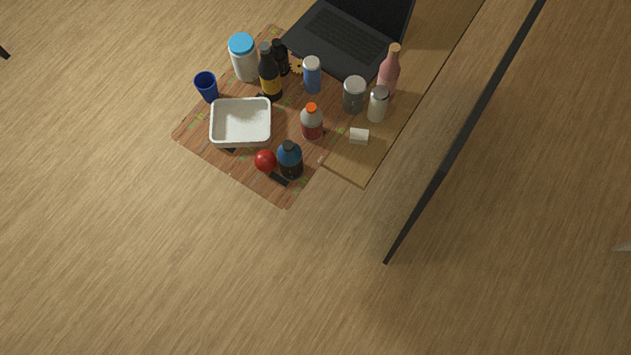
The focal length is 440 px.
(1) How far apart are the bottle at column 390, row 70 and the gear at column 297, row 67 in real space, point to point?
Solution: Approx. 32 cm
(2) distance from the spot at pixel column 113, row 332 to the spot at pixel column 341, row 51?
Solution: Approx. 138 cm
(3) how far is it the jar at column 244, row 56 to the can at column 353, row 94
Solution: Approx. 34 cm
(4) distance from camera to the bottle at column 390, row 70?
Solution: Approx. 123 cm
(5) How far back from the jar at column 244, row 56 is the spot at pixel column 329, row 339 along the optical axis?
Solution: Approx. 41 cm
(6) Is distance camera to the can at column 353, row 94 smaller than 200 cm? Write 1 for yes and 0 for no.
Solution: 1
(7) In this image, is the spot at pixel column 182, row 113 over 500 cm away from the camera? Write 1 for yes and 0 for no.
Solution: 0
(8) What's the z-distance of the spot at pixel column 235, row 137 from the camera?
Solution: Approx. 133 cm
